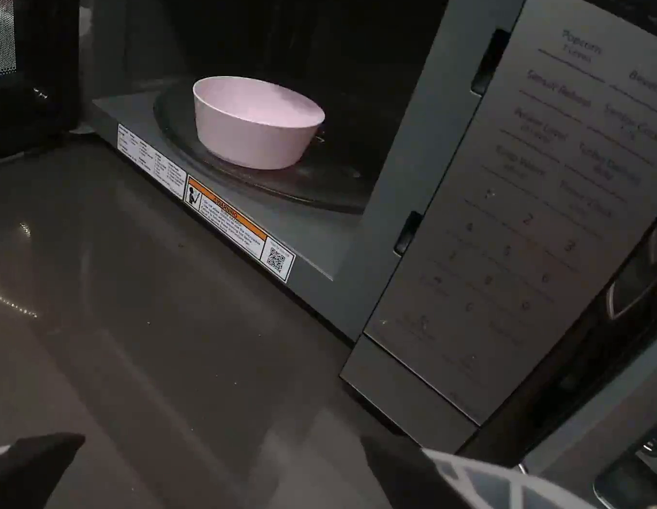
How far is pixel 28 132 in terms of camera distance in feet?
1.412

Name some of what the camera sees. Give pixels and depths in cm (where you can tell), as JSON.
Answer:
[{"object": "control strip", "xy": [557, 169], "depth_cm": 20.6}, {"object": "clear glass turntable", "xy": [276, 175]}]

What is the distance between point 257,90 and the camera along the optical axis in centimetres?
47.4

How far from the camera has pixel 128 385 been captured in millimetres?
270

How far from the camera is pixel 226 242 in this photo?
16.64 inches

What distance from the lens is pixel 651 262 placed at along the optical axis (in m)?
0.196

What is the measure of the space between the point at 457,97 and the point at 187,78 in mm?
418

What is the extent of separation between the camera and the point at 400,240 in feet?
1.013

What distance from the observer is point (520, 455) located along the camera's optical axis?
0.262m

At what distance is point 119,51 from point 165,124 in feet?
0.390

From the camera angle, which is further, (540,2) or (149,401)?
(149,401)

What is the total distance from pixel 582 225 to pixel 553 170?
0.025m

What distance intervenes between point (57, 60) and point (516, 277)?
45.1 cm

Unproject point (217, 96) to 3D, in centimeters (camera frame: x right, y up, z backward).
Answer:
(-10.1, 15.4, -45.0)

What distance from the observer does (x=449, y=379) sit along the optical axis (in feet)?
0.867

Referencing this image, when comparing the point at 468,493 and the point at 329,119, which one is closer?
the point at 468,493

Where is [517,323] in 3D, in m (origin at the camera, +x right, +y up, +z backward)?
(0.090, -0.032, -0.233)

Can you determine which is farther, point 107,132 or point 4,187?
point 107,132
